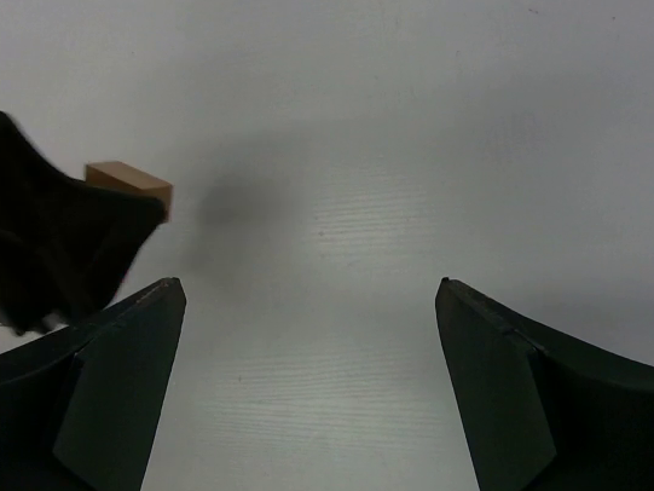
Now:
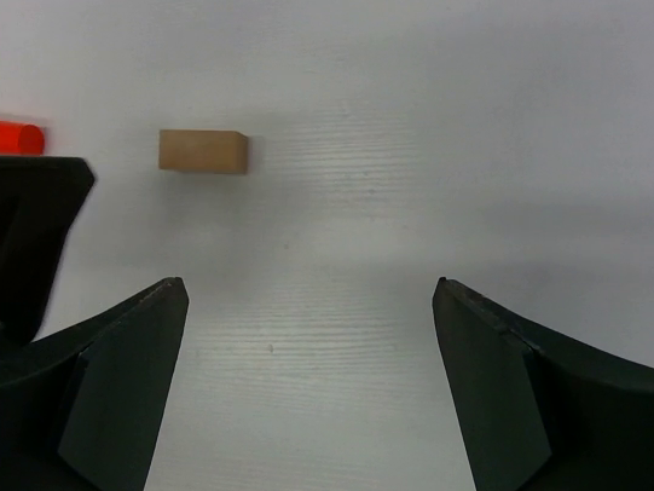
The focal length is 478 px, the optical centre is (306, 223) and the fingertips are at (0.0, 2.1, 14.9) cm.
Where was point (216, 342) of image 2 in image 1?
[188, 373]
